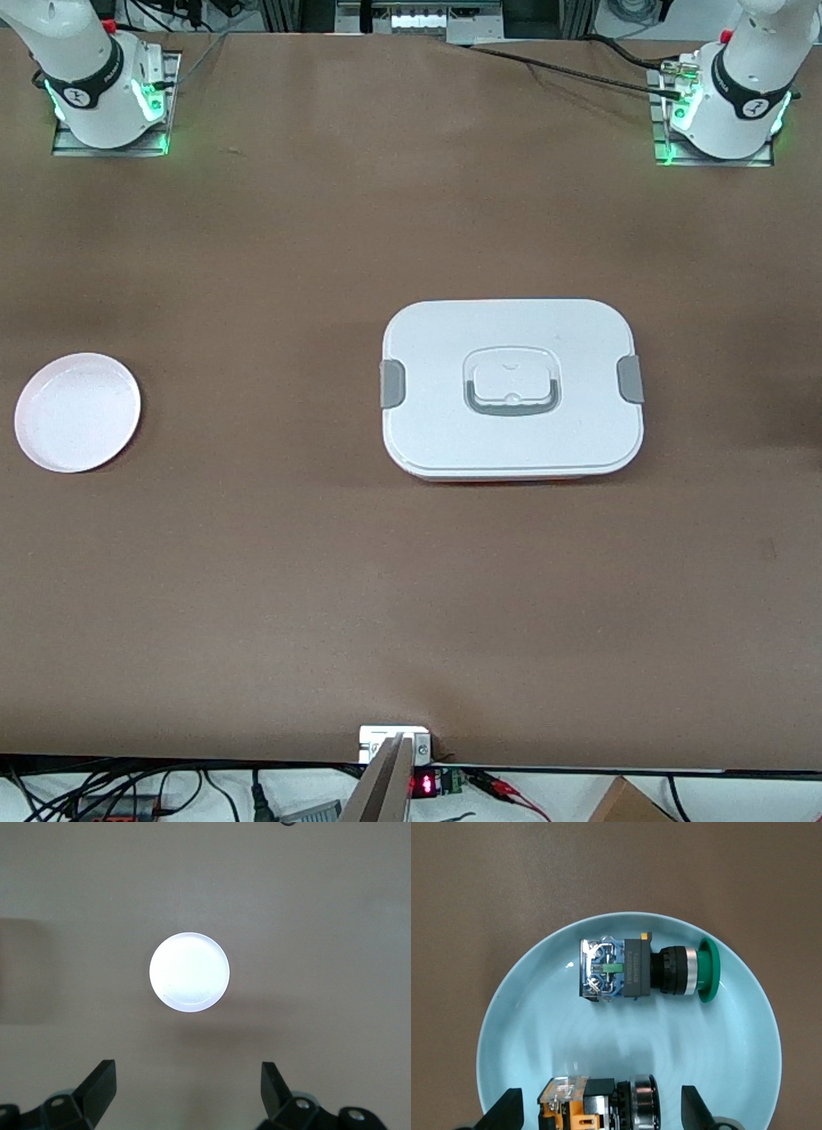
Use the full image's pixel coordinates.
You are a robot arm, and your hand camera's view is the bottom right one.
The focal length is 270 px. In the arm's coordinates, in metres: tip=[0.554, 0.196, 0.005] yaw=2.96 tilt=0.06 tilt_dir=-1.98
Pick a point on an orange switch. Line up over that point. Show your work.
Orange switch: at (596, 1112)
Spot straight below the gripper: (603, 1092)
Offset right in the image ~ -0.003 m
Offset up in the image ~ -0.002 m
Image right, in the arm's axes = (cos(yaw), sin(yaw)) = (cos(2.96), sin(2.96)) = (-0.984, 0.181)
Image up, in the arm's axes = (-sin(yaw), cos(yaw)) = (-0.181, -0.984)
Move = offset right * image right + offset up * image up = -0.003 * (-0.984, 0.181) + (-0.002) * (-0.181, -0.984) = (0.003, 0.001) m
Goal = tip + move = (0.554, 0.196) + (0.003, 0.001) = (0.557, 0.197) m
Distance to move = sqrt(0.003**2 + 0.001**2) = 0.003 m
Lined up already (within 0.02 m)? 0.003 < 0.02, so yes
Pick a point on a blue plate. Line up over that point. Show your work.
Blue plate: at (534, 1022)
Spot straight below the gripper: (603, 1092)
Offset right in the image ~ -0.044 m
Offset up in the image ~ 0.043 m
Image right, in the arm's axes = (cos(yaw), sin(yaw)) = (cos(2.96), sin(2.96)) = (-0.984, 0.181)
Image up, in the arm's axes = (-sin(yaw), cos(yaw)) = (-0.181, -0.984)
Move = offset right * image right + offset up * image up = -0.044 * (-0.984, 0.181) + 0.043 * (-0.181, -0.984) = (0.036, -0.050) m
Goal = tip + move = (0.554, 0.196) + (0.036, -0.050) = (0.590, 0.146) m
Distance to move = sqrt(0.036**2 + (-0.050)**2) = 0.062 m
Lined up already (within 0.02 m)? 0.062 >= 0.02, so no
